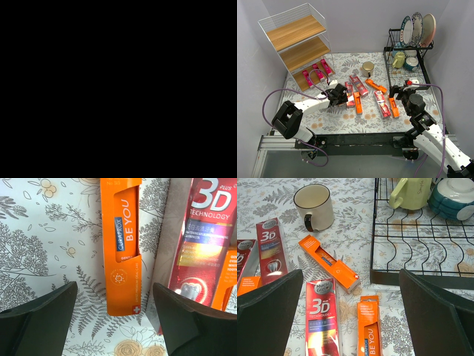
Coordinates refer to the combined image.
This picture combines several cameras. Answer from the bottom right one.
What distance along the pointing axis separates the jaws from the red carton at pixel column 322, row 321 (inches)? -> 0.9 inches along the approach axis.
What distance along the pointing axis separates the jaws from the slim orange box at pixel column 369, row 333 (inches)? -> 0.3 inches along the approach axis.
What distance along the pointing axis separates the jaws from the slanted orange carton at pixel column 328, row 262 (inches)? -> 5.8 inches along the approach axis.
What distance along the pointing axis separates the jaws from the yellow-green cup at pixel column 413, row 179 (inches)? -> 11.6 inches along the approach axis.
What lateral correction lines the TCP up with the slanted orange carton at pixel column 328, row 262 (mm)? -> 48 millimetres left to line up with the slanted orange carton at pixel column 328, row 262.
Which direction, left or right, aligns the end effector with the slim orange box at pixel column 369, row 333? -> Right, I think.
